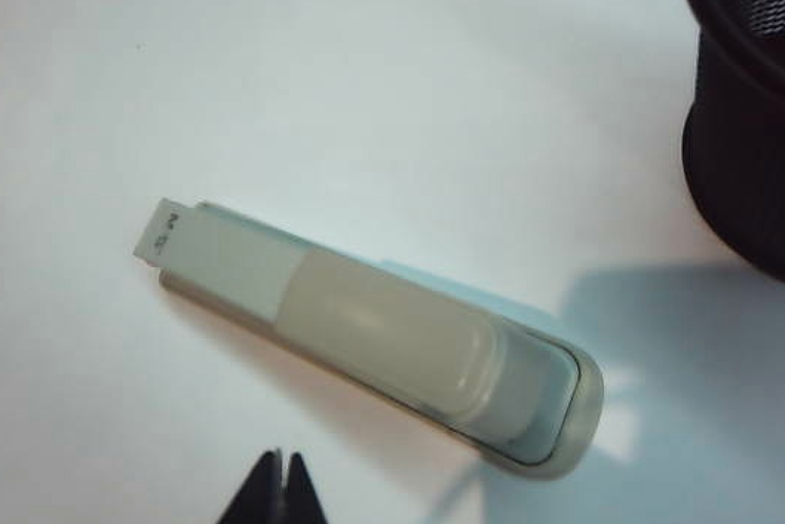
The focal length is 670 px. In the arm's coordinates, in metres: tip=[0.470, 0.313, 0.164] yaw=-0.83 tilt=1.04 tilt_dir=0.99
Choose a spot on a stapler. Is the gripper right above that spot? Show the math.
Stapler: at (368, 334)
Where the gripper would land: (476, 499)
Error right in the picture ≈ -0.011 m
Error up in the picture ≈ 0.035 m
Picture right, in the arm's axes = (cos(yaw), sin(yaw)) = (cos(-0.83), sin(-0.83)) = (0.675, -0.738)
Picture up, in the arm's axes = (-sin(yaw), cos(yaw)) = (0.738, 0.675)
Move = error right * picture right + error up * picture up = -0.011 * (0.675, -0.738) + 0.035 * (0.738, 0.675) = (0.018, 0.032) m
New position = tip + move = (0.470, 0.313) + (0.018, 0.032) = (0.488, 0.345) m
Distance to move = sqrt(0.018^2 + 0.032^2) = 0.037 m
Lined up (within 0.02 m)? 0.037 >= 0.02, so no
